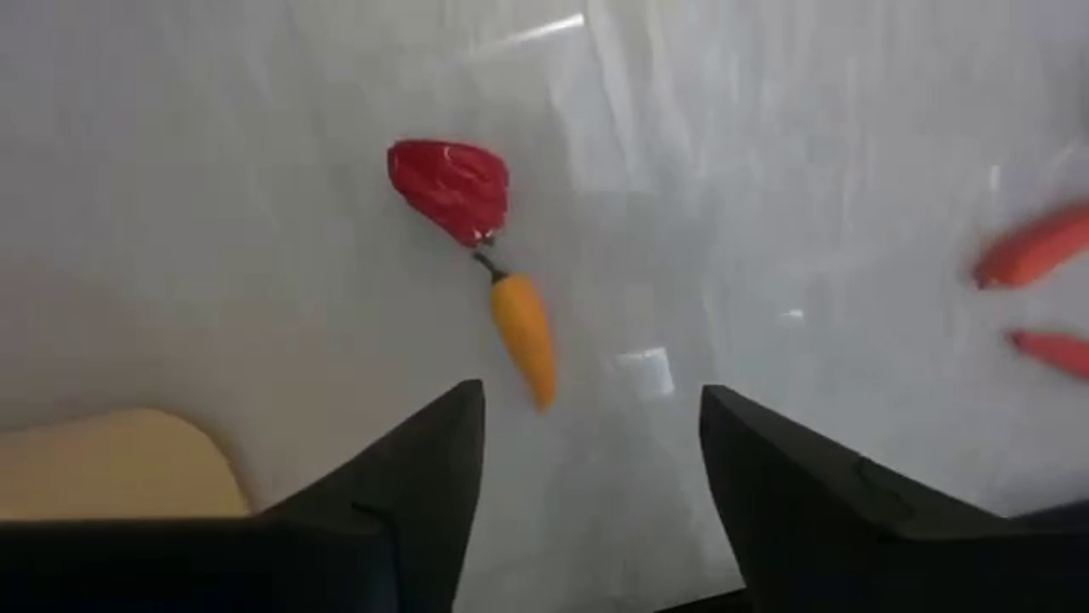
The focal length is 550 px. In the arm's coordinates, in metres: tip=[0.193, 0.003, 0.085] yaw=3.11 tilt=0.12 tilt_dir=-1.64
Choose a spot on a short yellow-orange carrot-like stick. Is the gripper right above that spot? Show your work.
Short yellow-orange carrot-like stick: pixel (523, 334)
Where the gripper would land: (578, 300)
Offset right in the picture ~ -0.019 m
Offset up in the picture ~ -0.010 m
Picture right, in the arm's axes = (cos(yaw), sin(yaw)) = (cos(3.11), sin(3.11)) = (-1.000, 0.032)
Picture up, in the arm's axes = (-sin(yaw), cos(yaw)) = (-0.032, -1.000)
Move = offset right * picture right + offset up * picture up = -0.019 * (-1.000, 0.032) + (-0.010) * (-0.032, -1.000) = (0.019, 0.009) m
Target = tip + move = (0.193, 0.003) + (0.019, 0.009) = (0.212, 0.012) m
Distance to move = sqrt(0.019**2 + 0.009**2) = 0.021 m
Lined up (within 0.02 m)? 0.021 >= 0.02, so no
